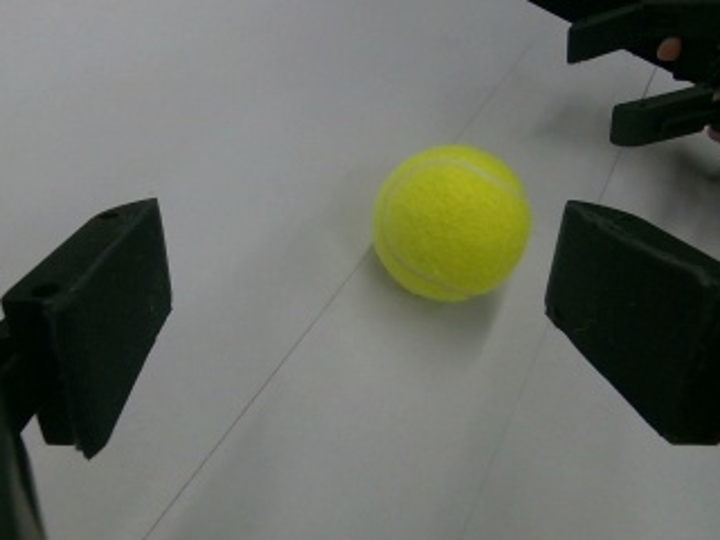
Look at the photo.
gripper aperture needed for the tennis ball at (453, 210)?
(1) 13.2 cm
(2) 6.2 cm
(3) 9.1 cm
(2)
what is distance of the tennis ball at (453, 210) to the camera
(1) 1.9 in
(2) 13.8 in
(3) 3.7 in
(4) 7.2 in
(4)
